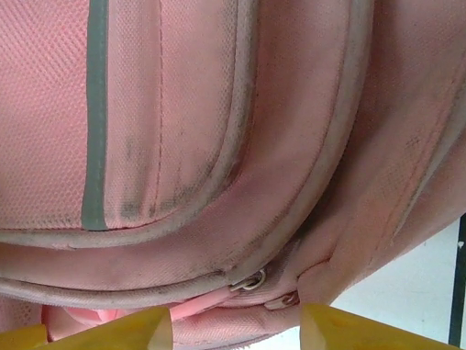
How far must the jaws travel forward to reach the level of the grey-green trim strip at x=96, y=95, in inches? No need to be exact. 2 in
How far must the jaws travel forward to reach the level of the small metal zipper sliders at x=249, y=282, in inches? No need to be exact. 1 in
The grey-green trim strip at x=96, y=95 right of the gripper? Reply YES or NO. NO
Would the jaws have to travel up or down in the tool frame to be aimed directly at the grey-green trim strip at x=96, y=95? up
